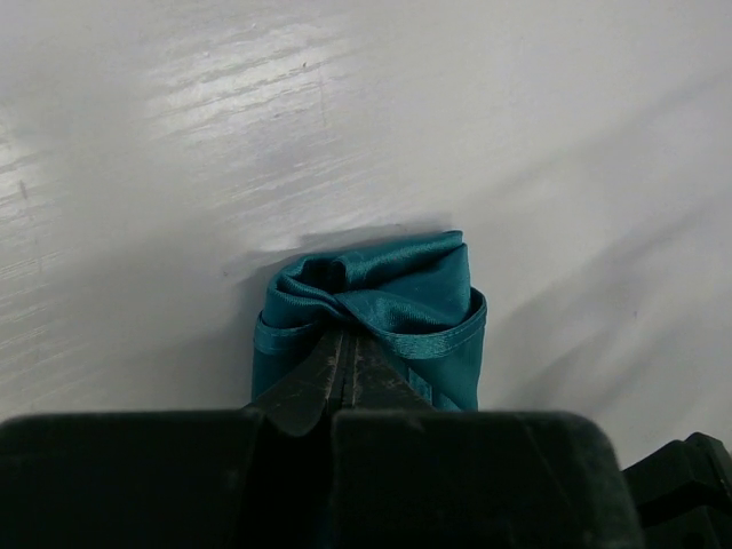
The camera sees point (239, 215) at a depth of 13 centimetres.
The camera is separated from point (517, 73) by 17 centimetres.
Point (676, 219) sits 25 centimetres from the camera.
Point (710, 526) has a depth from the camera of 14 centimetres.
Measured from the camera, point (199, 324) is 13 centimetres away.
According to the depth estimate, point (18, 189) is 10 centimetres from the camera.
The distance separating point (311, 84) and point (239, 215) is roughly 4 centimetres.
